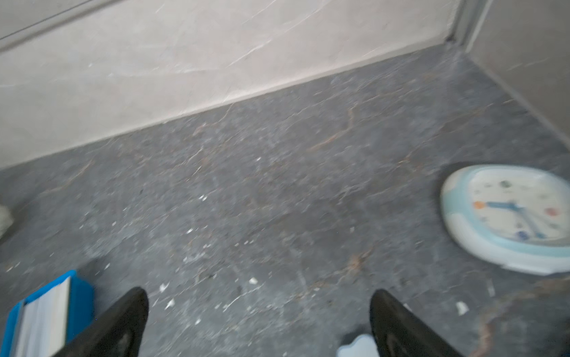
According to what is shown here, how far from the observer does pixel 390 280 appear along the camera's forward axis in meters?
0.258

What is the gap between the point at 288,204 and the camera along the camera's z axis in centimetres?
32.4

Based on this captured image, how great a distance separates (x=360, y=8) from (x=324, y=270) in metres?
0.411

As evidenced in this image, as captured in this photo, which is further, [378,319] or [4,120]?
[4,120]

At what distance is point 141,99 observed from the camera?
18.34 inches

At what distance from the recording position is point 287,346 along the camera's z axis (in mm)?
241

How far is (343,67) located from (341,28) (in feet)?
0.218

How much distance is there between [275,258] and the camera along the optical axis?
11.38 inches

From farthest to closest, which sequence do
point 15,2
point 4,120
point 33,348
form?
1. point 4,120
2. point 15,2
3. point 33,348

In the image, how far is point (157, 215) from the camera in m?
0.355

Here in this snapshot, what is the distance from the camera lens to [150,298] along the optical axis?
288mm

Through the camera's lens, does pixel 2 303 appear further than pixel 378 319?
Yes

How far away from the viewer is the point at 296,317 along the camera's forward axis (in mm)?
253

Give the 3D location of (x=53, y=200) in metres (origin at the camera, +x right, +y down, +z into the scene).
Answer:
(-0.479, 0.043, 0.421)

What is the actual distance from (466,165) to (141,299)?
0.364m

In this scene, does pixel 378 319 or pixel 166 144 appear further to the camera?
pixel 166 144

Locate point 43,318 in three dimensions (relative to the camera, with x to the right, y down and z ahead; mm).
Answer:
(-289, 157, 246)

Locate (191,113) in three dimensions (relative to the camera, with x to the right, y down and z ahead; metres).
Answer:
(-0.210, -0.136, 0.481)

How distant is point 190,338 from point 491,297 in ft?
1.013

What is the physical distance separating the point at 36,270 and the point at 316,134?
51.7 cm

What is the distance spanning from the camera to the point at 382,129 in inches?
14.31

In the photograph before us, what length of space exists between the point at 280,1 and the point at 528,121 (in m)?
0.387

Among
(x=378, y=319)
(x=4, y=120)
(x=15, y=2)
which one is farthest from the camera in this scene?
(x=4, y=120)
